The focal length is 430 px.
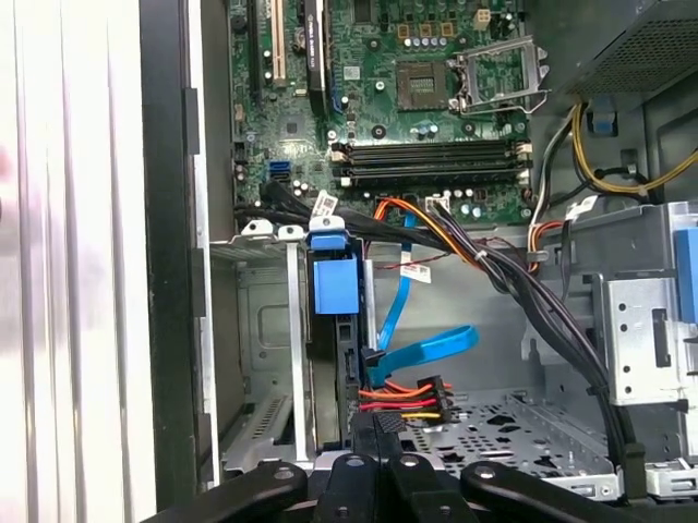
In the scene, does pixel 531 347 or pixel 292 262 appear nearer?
pixel 292 262

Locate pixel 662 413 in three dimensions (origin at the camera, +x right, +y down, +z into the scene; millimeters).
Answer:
(164, 76, 221)

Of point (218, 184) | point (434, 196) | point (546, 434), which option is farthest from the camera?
point (434, 196)

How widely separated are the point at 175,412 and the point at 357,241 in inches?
4.62

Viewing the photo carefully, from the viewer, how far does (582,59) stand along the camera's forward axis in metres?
0.29

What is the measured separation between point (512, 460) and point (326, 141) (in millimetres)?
266

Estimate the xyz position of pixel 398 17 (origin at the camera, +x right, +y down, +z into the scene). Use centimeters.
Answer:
(4.4, -21.0, 36.2)

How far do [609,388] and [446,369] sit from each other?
0.17m

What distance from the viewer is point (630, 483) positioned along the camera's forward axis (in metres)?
0.20

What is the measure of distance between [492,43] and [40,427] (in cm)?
50.1

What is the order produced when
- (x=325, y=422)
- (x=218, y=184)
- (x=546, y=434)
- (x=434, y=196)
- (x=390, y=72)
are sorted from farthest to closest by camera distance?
1. (x=390, y=72)
2. (x=434, y=196)
3. (x=218, y=184)
4. (x=546, y=434)
5. (x=325, y=422)

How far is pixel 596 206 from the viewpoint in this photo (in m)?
0.28

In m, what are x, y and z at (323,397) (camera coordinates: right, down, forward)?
(-0.011, 0.065, 0.215)

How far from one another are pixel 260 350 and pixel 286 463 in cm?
25.9

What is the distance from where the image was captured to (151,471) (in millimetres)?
364

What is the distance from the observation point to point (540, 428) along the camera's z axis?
0.953 feet

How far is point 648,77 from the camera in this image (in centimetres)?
31.0

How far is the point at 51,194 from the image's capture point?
372 mm

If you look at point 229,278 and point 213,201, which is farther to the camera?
point 229,278

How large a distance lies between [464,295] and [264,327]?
0.17m

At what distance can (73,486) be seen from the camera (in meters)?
0.36

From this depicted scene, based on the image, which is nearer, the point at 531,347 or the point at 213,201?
the point at 213,201

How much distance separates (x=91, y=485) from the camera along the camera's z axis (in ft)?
1.19
